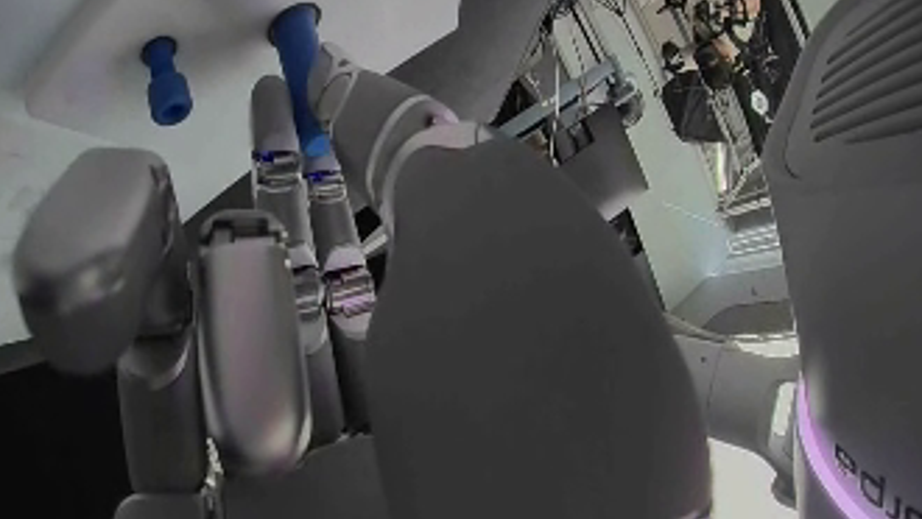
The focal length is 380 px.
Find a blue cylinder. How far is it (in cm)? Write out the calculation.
Pixel: (169, 99)
Opposite edges: (159, 36), (174, 125)
Span in pixels = √((174 - 159)² + (125 - 36)²) = 90 px
Real span ≈ 2.4 cm
Distance from the camera = focal length × real span / span in pixels = 380 × 2.4 / 90 = 10.1 cm
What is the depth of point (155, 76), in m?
0.10
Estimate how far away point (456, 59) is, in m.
0.30
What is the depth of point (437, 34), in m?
0.24
